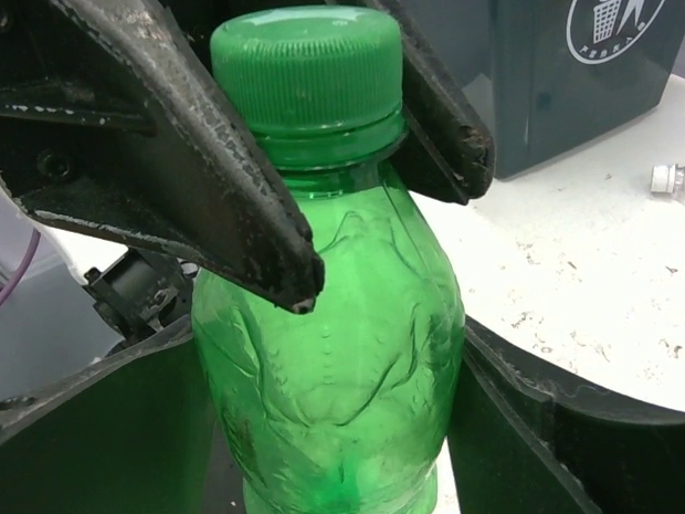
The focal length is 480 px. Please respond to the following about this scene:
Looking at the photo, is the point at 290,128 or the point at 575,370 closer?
the point at 290,128

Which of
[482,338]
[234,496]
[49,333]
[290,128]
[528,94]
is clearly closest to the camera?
[290,128]

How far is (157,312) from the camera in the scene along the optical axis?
1.559ft

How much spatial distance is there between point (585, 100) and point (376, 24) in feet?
1.957

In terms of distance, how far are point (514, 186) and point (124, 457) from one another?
611 mm

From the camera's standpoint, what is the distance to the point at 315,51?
62 mm

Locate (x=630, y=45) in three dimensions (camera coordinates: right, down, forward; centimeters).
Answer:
(32.5, -23.8, 53.8)

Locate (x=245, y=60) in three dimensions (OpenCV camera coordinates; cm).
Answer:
(-1.3, -2.7, 6.5)

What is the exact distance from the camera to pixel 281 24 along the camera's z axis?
6.9 centimetres

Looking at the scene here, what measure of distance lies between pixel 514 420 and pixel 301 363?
0.039m

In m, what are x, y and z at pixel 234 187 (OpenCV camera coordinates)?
(-0.014, -0.009, 0.063)

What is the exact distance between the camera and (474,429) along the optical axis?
10.7cm

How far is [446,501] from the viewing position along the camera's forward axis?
383 millimetres

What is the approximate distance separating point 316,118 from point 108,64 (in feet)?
0.106

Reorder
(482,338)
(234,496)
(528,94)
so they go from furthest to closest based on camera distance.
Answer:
(528,94)
(234,496)
(482,338)

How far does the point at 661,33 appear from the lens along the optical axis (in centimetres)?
54.7

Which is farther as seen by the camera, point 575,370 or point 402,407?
point 575,370

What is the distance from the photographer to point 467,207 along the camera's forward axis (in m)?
0.609

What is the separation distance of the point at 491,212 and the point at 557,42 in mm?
198

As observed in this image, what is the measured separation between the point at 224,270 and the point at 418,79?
0.048 metres

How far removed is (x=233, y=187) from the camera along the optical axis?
6.3cm

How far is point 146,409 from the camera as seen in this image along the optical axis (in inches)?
3.34

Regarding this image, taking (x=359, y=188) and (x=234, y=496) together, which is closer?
(x=359, y=188)
